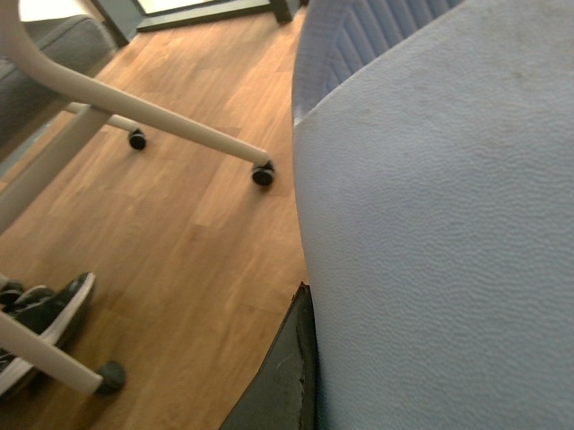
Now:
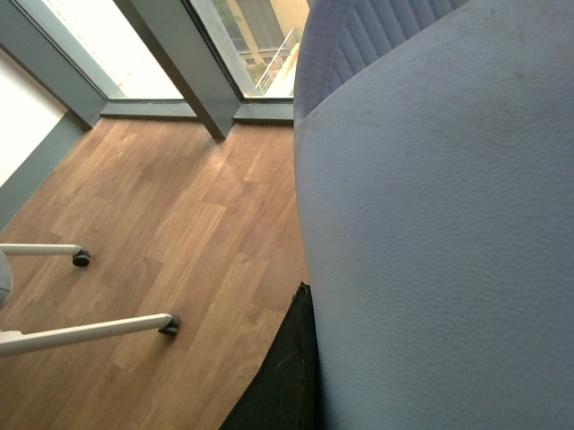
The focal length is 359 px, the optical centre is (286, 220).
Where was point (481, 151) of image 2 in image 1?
moved
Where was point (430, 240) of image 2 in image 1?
moved
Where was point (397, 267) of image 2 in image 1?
moved
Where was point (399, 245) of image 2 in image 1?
moved
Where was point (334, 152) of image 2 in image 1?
moved
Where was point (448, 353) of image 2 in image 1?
moved
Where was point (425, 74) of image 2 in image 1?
moved
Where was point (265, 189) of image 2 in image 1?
hidden
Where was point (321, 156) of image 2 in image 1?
moved
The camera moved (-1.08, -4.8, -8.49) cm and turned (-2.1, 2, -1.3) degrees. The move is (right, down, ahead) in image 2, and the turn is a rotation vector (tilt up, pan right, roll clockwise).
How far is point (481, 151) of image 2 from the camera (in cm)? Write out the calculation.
Match in image 1: it moved, so can't triangulate
Estimated depth ≈ 6.0 cm
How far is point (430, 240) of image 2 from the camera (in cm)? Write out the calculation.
Match in image 1: it moved, so can't triangulate
Estimated depth ≈ 6.2 cm
